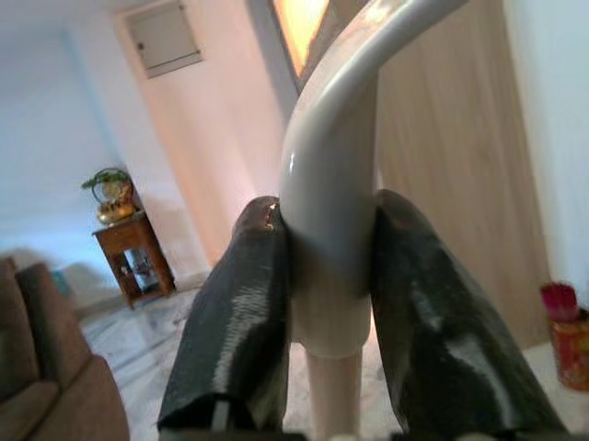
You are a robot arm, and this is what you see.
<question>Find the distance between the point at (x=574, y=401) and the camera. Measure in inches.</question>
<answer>39.7 inches</answer>
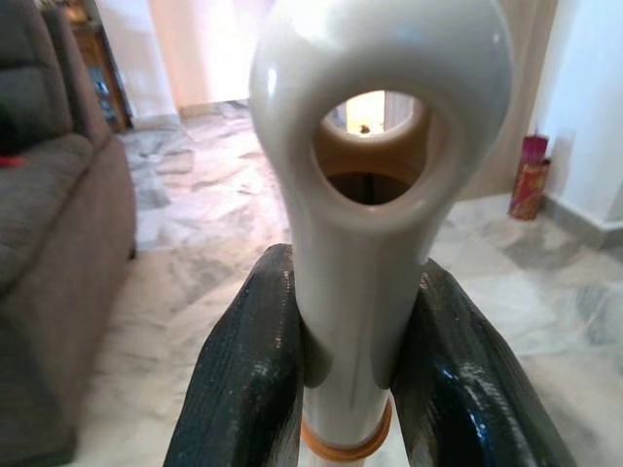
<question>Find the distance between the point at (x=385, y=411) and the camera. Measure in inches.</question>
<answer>3.7 inches</answer>
